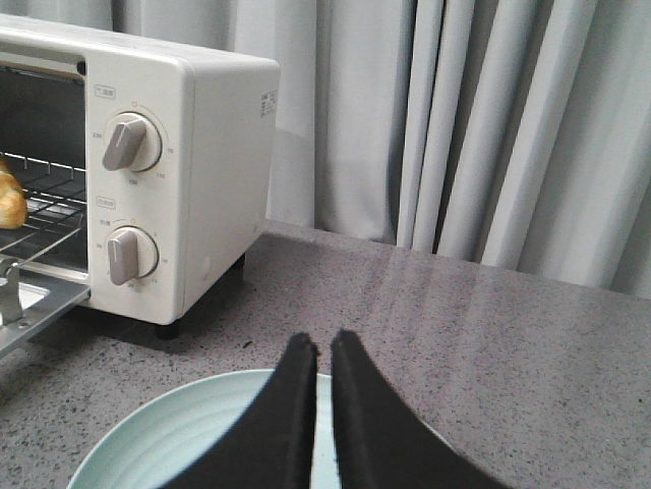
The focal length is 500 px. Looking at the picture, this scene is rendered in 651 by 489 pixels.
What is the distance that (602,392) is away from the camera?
1.320 ft

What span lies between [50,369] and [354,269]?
31.7 centimetres

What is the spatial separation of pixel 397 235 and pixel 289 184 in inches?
6.29

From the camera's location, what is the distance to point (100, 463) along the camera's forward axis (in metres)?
0.24

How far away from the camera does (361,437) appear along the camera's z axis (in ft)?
0.24

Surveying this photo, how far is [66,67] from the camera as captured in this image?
0.31m

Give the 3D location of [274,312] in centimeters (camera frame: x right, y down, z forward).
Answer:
(-4.9, 7.0, 44.3)

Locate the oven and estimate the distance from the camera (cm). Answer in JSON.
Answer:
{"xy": [192, 172], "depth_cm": 32.3}

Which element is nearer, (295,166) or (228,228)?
(228,228)

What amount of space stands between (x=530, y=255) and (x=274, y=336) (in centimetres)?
41.8

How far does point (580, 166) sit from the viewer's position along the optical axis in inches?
24.24

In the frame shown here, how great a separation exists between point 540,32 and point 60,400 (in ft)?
1.98

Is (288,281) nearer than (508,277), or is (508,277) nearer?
(288,281)

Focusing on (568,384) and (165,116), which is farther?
(568,384)

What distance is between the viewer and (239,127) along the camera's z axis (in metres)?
0.39

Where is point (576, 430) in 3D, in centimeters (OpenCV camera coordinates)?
(17.3, 13.8, 35.2)

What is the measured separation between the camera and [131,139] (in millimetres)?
294

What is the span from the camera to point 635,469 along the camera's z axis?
32.4 cm
